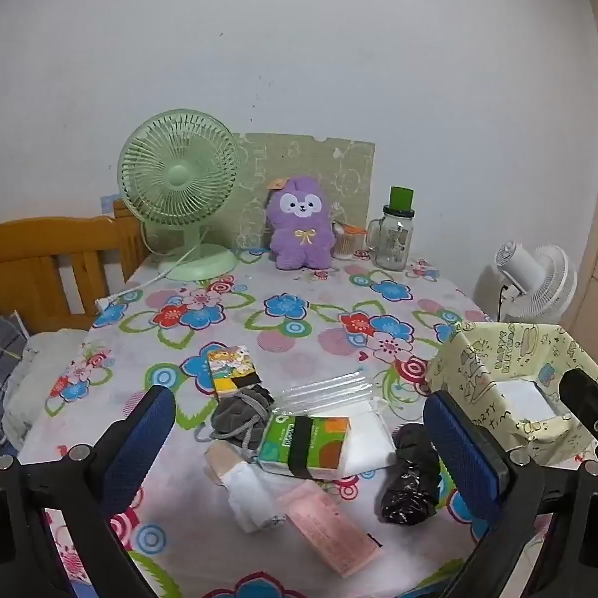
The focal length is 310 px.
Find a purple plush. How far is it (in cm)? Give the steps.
Location: (299, 210)
Opposite edges: (272, 227), (330, 220)
Size in pixels = √((330 - 272)² + (227 - 220)²) = 58 px
Real size ≈ 12.9 cm
Depth = focal length × real size / size in pixels = 310 × 12.9 / 58 = 68.9 cm
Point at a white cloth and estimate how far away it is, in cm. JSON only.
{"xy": [49, 354], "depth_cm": 46.0}
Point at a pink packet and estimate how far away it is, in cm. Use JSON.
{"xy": [343, 546], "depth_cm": 18.1}
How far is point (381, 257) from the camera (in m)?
0.689
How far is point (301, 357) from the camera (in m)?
0.405
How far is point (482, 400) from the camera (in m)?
0.228
